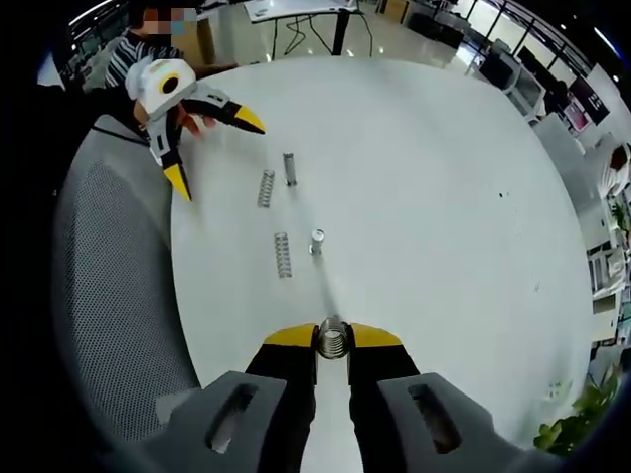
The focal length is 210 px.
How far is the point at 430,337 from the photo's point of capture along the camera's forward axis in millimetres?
226

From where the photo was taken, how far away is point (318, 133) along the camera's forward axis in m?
0.319

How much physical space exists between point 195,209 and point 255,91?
0.281 meters

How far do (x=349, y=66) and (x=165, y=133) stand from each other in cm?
45.4

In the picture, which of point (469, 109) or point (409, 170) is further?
point (469, 109)

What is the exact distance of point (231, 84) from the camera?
0.367 metres

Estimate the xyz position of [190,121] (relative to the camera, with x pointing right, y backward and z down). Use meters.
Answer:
(-0.205, -0.266, -0.185)

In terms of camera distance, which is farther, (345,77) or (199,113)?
(345,77)

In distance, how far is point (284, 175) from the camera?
0.290 m

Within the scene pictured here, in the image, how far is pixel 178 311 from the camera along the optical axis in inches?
9.83

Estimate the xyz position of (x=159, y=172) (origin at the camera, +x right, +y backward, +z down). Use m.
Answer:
(-0.267, -0.281, -0.107)

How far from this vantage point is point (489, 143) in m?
0.360

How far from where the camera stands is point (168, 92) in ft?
0.537

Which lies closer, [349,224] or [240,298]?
[240,298]

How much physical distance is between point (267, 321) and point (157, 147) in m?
0.252

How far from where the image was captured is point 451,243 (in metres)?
0.269

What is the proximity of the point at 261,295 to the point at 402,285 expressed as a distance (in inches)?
6.77

